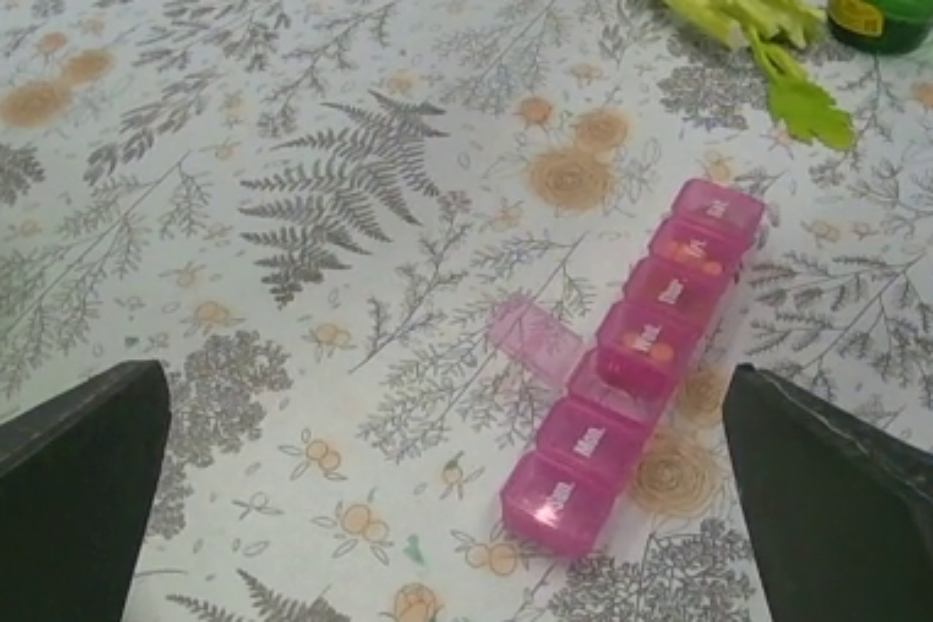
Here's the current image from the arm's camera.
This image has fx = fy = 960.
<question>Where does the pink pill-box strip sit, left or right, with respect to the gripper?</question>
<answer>right</answer>
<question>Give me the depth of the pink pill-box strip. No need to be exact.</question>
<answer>40 centimetres</answer>
